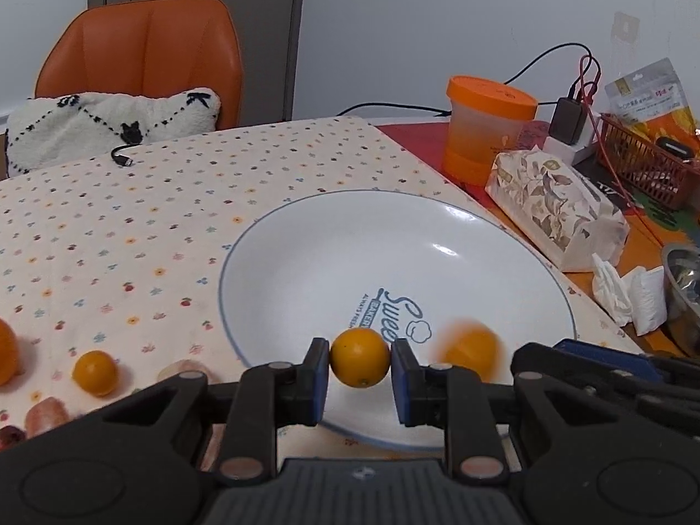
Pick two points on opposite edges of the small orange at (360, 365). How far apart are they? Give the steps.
True size ~ 2.3 cm
Opposite edges: (360, 327), (360, 388)
Size in pixels = 388 - 327 = 61 px
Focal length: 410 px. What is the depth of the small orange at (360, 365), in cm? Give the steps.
Distance from the camera = focal length * true size / size in pixels = 410 * 2.3 / 61 = 15.5 cm
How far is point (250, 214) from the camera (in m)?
0.327
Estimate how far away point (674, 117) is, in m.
0.514
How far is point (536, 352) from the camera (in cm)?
13.8
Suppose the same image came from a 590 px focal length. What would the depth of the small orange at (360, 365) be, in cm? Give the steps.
Distance from the camera = focal length * true size / size in pixels = 590 * 2.3 / 61 = 22.2 cm
